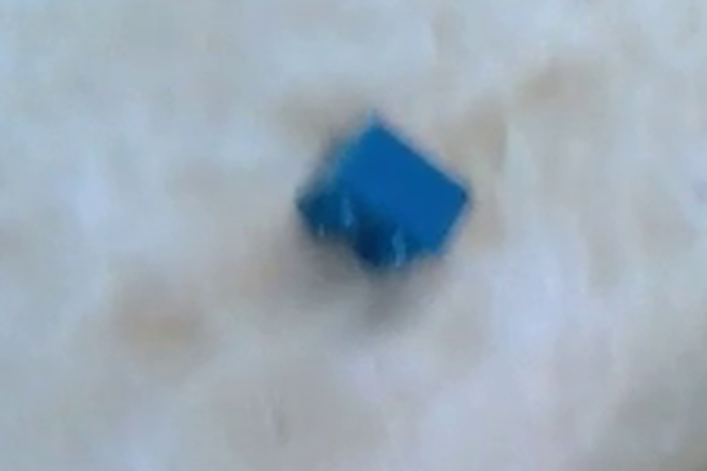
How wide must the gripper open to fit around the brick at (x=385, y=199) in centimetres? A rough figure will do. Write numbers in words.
four centimetres

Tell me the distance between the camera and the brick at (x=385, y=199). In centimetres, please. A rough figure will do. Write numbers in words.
twenty-nine centimetres

